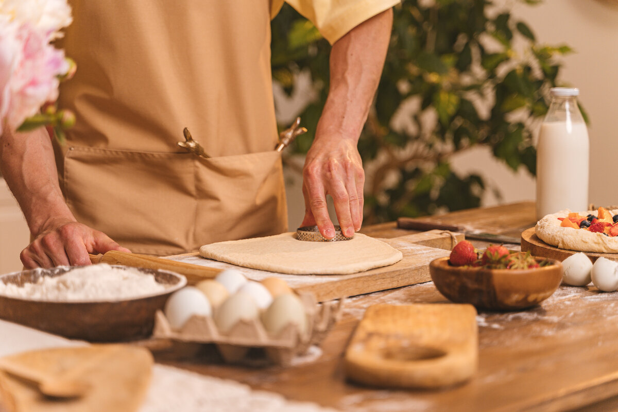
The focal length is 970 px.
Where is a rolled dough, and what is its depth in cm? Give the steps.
Location: (303, 254)
Edge pixels: (200, 253), (401, 256)
Apparent size = √((401 - 200)² + (256 - 253)²) = 201 px
Real size ≈ 28.7 cm
Depth = focal length · real size / apparent size = 970 · 28.7 / 201 = 138.5 cm
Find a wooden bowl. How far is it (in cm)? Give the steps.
Location: (495, 285)
Edge pixels: (433, 282), (557, 286)
Apparent size = √((557 - 433)² + (286 - 282)²) = 124 px
Real size ≈ 14.3 cm
Depth = focal length · real size / apparent size = 970 · 14.3 / 124 = 111.9 cm
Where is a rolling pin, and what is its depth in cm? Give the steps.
Location: (157, 263)
Edge pixels: (90, 255), (217, 273)
Apparent size = √((217 - 90)² + (273 - 255)²) = 128 px
Real size ≈ 16.3 cm
Depth = focal length · real size / apparent size = 970 · 16.3 / 128 = 123.5 cm
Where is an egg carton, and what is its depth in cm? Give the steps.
Location: (256, 333)
Edge pixels: (154, 337), (338, 319)
Apparent size = √((338 - 154)² + (337 - 319)²) = 185 px
Real size ≈ 18.2 cm
Depth = focal length · real size / apparent size = 970 · 18.2 / 185 = 95.4 cm
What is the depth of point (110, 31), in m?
1.526
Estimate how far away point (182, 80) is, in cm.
157.1
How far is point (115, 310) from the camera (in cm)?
101.0
